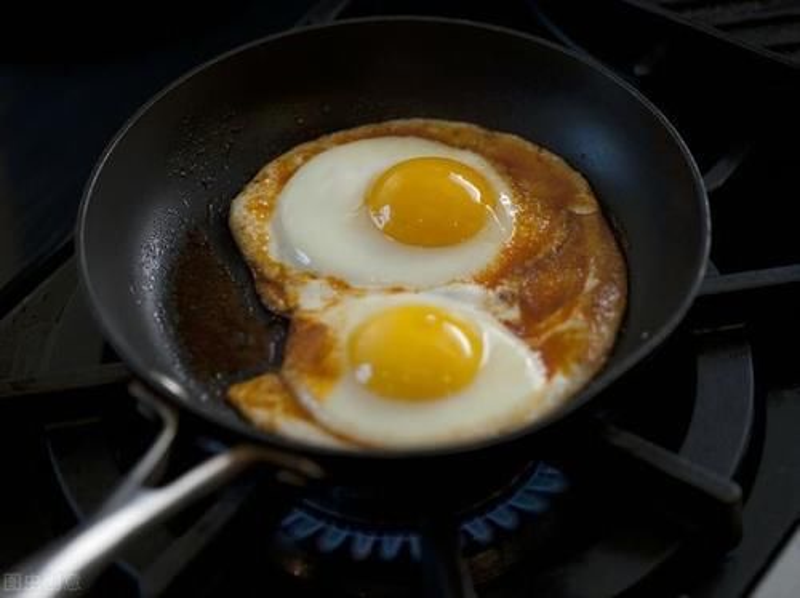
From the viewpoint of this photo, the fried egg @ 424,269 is 542 millimetres away.
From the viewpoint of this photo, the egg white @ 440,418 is 480 millimetres away.
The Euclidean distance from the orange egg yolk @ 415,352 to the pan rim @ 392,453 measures 70 millimetres.
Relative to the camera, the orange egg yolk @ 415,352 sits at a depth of 484 millimetres.
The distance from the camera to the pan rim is 420 millimetres.
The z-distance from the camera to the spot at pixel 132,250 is 541 millimetres.
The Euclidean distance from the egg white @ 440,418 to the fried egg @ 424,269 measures 80 millimetres.
